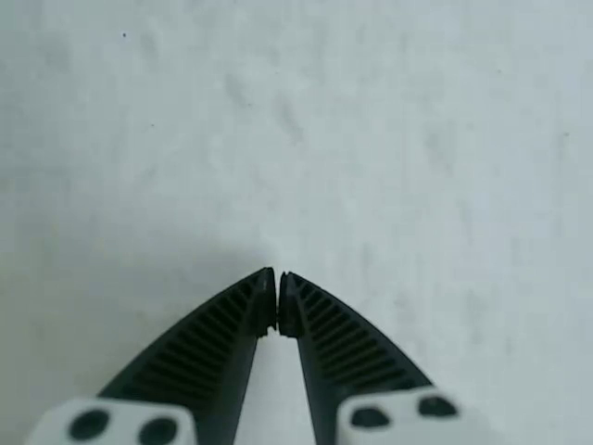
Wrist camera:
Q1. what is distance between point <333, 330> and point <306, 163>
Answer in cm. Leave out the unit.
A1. 5.5

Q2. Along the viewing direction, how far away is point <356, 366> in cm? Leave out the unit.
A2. 8.7

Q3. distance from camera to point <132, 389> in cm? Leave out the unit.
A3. 8.1

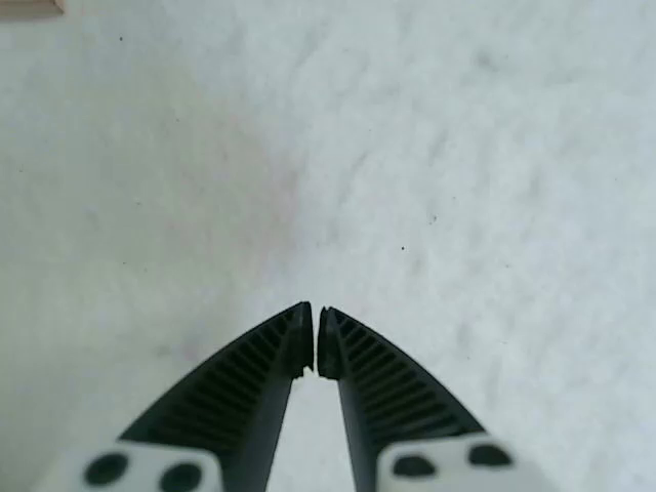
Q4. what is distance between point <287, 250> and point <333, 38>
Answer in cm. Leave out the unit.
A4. 7.3

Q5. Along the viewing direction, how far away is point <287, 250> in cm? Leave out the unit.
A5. 15.7

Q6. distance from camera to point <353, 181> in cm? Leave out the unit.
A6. 15.9

